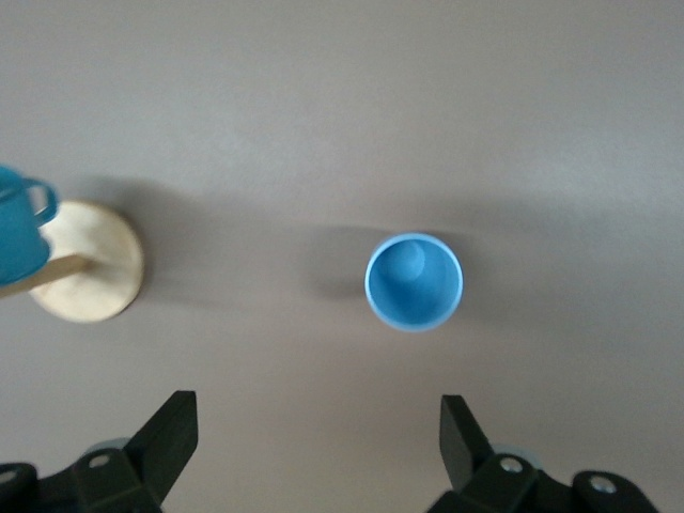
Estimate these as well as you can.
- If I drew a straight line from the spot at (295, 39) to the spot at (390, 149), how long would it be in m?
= 0.140
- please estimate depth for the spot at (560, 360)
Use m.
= 0.449
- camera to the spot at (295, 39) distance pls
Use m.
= 0.398
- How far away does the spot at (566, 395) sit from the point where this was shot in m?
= 0.457
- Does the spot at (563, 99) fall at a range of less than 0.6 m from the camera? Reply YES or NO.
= YES
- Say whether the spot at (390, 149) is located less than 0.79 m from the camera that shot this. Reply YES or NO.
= YES
